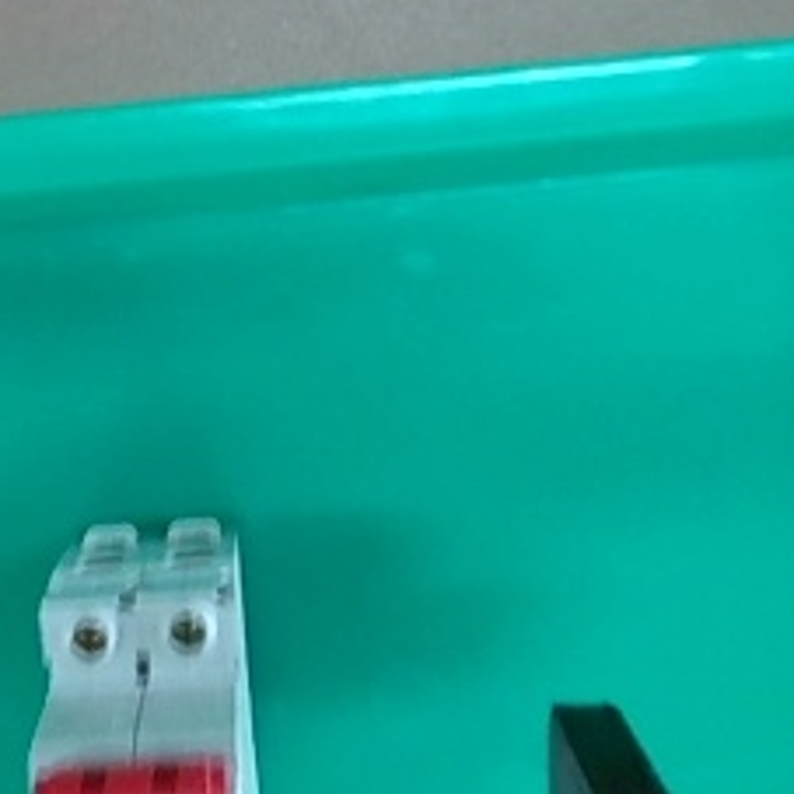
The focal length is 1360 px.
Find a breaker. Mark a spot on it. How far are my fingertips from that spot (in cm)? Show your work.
Where the fingertips would meet: at (150, 732), depth ≈ 16.4 cm
Breaker: at (141, 757), depth ≈ 22.5 cm
Forward = object depth − fingertip depth = 22.5 − 16.4 = 6.1 cm
Right of the fingertips ≈ -0.6 cm
Down from the fingertips ≈ 2.7 cm
Distance = √(forward² + right² + down²) = √(6.1² + (-0.6)² + 2.7²) = 6.7 cm
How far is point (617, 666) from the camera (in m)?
0.284
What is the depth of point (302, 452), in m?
0.280
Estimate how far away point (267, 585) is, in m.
0.284
